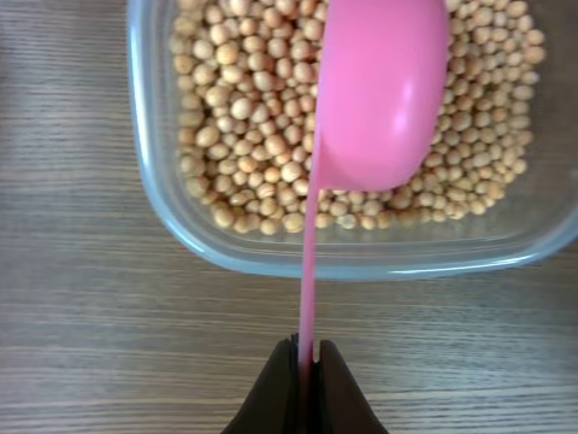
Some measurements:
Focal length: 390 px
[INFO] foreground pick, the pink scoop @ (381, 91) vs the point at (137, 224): The pink scoop @ (381, 91).
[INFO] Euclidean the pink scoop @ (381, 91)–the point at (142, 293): 16.2cm.
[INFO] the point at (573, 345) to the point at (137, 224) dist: 25.6cm.
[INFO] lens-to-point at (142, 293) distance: 20.8cm.
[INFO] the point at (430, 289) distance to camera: 21.2cm.
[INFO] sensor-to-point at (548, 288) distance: 21.3cm.
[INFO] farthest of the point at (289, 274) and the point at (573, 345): The point at (573, 345).
